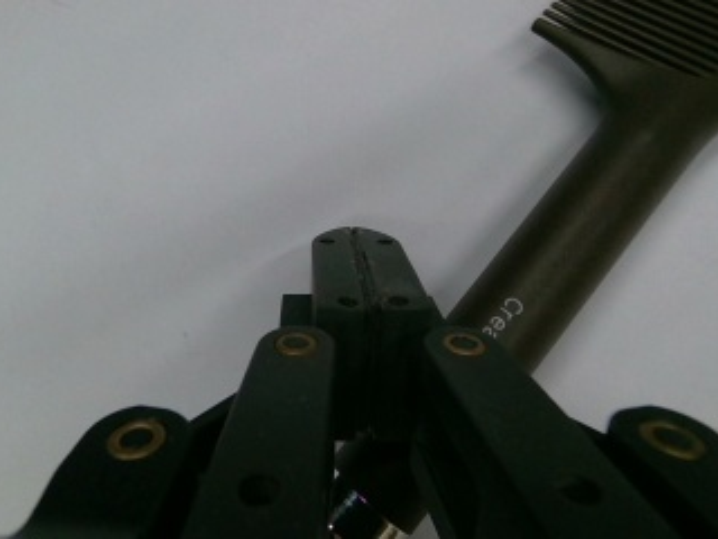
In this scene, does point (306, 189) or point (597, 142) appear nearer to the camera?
point (597, 142)

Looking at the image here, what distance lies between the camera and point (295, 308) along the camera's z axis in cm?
8.9

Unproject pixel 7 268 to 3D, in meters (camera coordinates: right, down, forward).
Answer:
(-0.094, 0.000, 0.123)

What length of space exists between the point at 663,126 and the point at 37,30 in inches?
6.70

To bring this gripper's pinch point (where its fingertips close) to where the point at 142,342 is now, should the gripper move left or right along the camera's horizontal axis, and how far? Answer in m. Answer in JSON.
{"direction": "left", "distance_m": 0.053}

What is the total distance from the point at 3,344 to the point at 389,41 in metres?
0.13

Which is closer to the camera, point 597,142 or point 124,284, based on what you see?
point 597,142

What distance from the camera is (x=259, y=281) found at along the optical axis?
0.376ft

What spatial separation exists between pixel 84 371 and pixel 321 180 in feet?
0.24

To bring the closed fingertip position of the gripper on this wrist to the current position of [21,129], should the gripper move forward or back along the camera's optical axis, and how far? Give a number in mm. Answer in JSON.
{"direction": "forward", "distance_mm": 22}

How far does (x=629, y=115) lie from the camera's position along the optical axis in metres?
0.09

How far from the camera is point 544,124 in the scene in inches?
4.65

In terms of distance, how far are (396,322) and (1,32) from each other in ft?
0.53

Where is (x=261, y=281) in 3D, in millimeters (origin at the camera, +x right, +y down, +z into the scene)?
(-23, 3, 115)

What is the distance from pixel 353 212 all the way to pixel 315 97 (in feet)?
0.11

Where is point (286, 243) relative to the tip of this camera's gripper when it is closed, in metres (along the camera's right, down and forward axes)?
(-0.018, -0.008, 0.005)

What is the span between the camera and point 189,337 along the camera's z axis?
0.370 ft

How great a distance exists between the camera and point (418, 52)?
0.13 meters

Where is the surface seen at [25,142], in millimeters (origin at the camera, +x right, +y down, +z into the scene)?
(-97, -37, 133)

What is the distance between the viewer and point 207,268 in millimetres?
117

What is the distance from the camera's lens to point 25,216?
126mm

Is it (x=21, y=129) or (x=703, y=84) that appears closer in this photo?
(x=703, y=84)

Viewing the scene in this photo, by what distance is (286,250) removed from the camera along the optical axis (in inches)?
4.58

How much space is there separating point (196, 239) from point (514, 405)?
8.7 cm

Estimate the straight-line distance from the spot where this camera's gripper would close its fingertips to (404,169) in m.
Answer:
0.03
